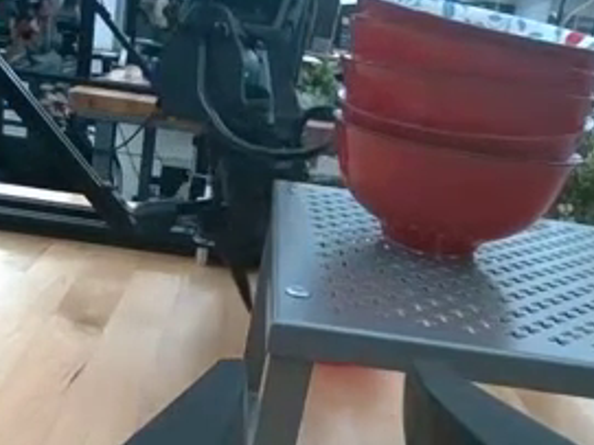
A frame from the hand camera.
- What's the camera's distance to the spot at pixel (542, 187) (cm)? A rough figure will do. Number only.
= 34
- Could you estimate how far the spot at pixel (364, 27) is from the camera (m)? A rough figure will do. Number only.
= 0.33
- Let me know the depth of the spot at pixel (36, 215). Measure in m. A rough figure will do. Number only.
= 0.81
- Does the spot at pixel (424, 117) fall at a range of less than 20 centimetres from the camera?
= No
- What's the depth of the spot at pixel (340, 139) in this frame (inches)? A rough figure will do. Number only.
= 15
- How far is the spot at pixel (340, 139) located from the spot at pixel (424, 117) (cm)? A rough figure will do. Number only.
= 6
